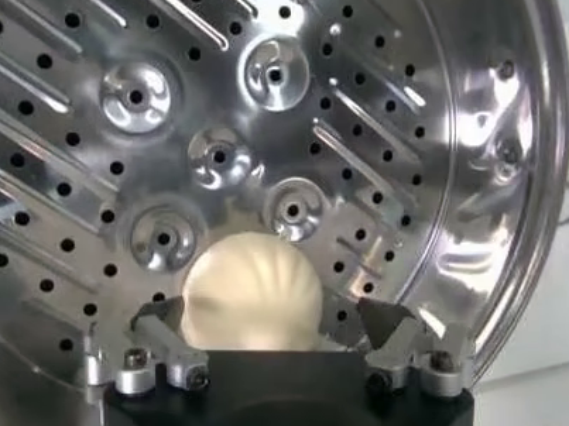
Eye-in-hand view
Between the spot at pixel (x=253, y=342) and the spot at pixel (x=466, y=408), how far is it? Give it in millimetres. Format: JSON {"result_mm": 115}
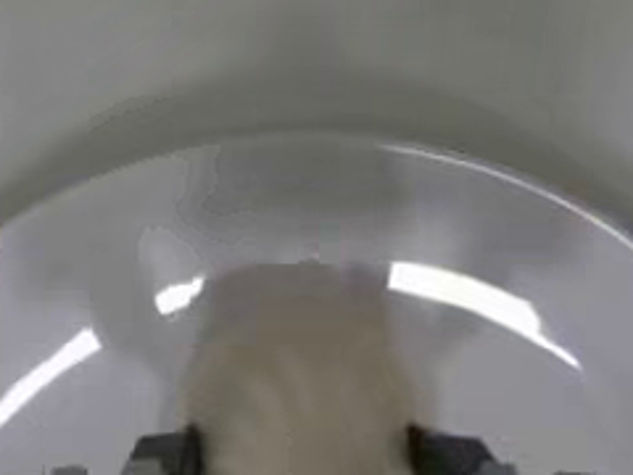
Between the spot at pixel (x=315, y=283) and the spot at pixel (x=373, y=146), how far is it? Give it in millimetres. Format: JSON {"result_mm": 42}
